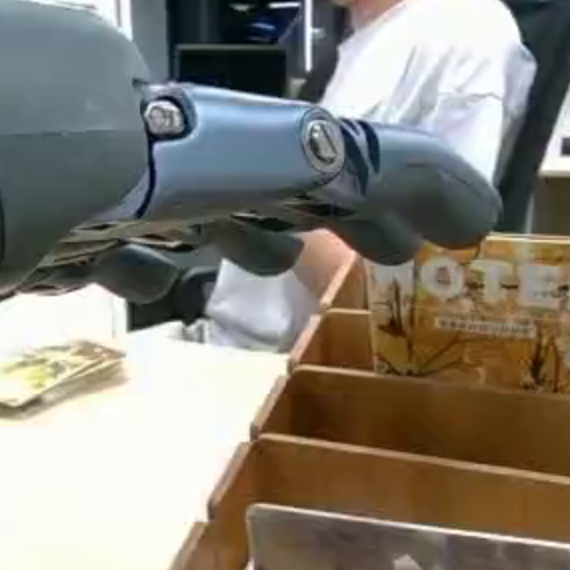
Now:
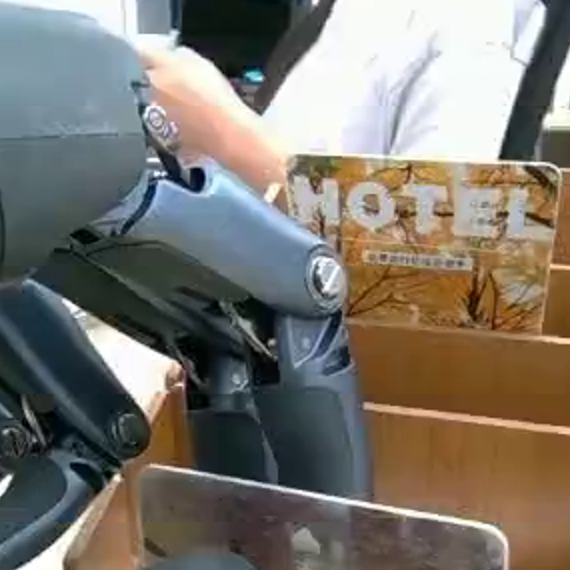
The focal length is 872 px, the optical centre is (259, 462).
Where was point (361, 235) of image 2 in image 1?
[432, 303]
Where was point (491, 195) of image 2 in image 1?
[553, 270]
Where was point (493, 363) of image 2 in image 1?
[554, 423]
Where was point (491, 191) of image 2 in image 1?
[553, 267]
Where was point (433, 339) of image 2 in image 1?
[498, 399]
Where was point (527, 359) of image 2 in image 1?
out of view
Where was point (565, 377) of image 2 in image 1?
out of view
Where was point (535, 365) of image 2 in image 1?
out of view
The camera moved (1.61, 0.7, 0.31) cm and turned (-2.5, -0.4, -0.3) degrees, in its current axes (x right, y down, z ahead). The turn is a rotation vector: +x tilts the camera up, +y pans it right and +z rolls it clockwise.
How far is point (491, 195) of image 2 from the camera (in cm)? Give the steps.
In image 1: (553, 270)
Lens distortion: small
Corrected for the turn = (553, 270) rotated by (2.5, 0.4, 0.3) degrees = (564, 231)
Shift in x = 564 - 491 = 73 px
Pixels from centre = 564 - 259 = 305 px
Depth = (focal length × move right - pixels from centre × move ahead) / shift = (872 × 1.61 - 305 × 0.31) / 73 = (1403.92 - 94.55) / 73 = 1309.37 / 73 = 17.9 cm
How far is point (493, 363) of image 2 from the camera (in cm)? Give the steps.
In image 1: (554, 423)
Lens distortion: small
Corrected for the turn = (554, 423) rotated by (2.5, 0.4, 0.3) degrees = (562, 386)
Shift in x = 562 - 493 = 69 px
Pixels from centre = 562 - 259 = 303 px
Depth = (focal length × move right - pixels from centre × move ahead) / shift = (872 × 1.61 - 303 × 0.31) / 69 = (1403.92 - 93.93) / 69 = 1309.99 / 69 = 19.0 cm
